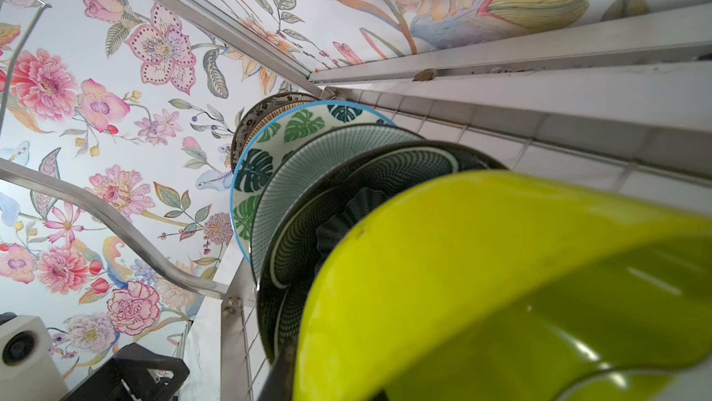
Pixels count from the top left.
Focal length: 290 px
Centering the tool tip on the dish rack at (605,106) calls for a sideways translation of 6 inches right.
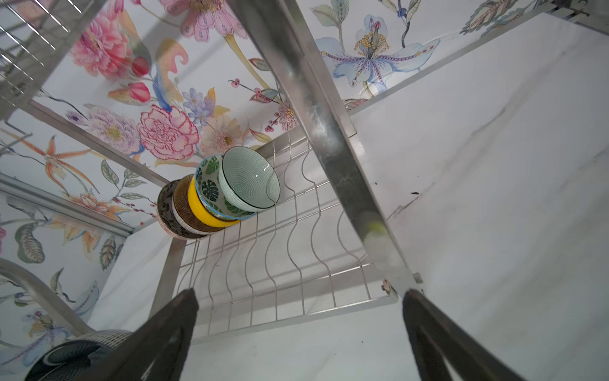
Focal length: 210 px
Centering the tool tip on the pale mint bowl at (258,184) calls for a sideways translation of 3 inches left.
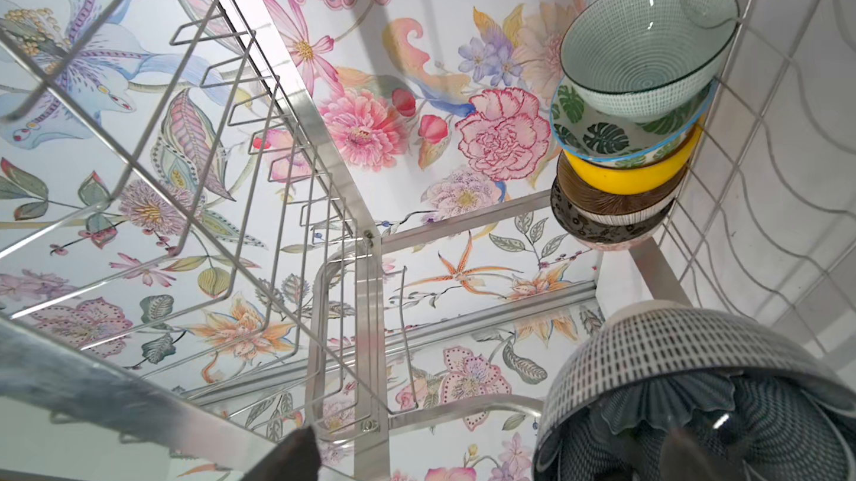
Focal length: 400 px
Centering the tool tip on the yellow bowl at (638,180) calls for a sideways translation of 4 inches right.
